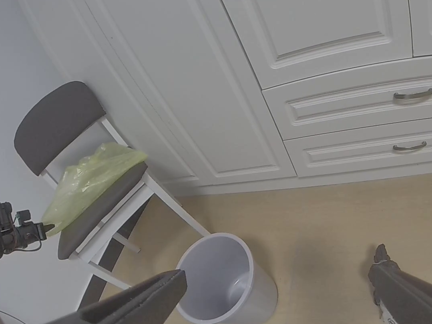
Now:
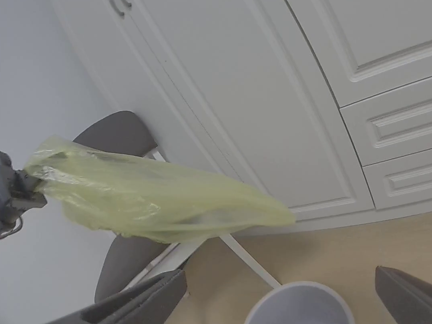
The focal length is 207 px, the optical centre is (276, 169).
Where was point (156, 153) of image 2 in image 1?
[105, 120]
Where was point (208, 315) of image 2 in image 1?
[156, 266]
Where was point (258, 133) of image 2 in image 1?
[194, 106]
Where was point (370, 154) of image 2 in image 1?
[289, 130]
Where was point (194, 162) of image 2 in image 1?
[140, 128]
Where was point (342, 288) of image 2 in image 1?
[265, 241]
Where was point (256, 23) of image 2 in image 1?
[191, 10]
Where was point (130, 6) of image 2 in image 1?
out of view
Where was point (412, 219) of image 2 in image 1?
[330, 187]
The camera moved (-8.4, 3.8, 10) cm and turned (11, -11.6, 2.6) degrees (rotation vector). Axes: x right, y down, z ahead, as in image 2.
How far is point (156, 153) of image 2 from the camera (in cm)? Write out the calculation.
In image 1: (105, 120)
Lens distortion: too large to triangulate
Depth by eye ≈ 73.0 cm
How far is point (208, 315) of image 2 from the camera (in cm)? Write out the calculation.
In image 1: (156, 266)
Lens distortion: too large to triangulate
Depth by eye ≈ 69.8 cm
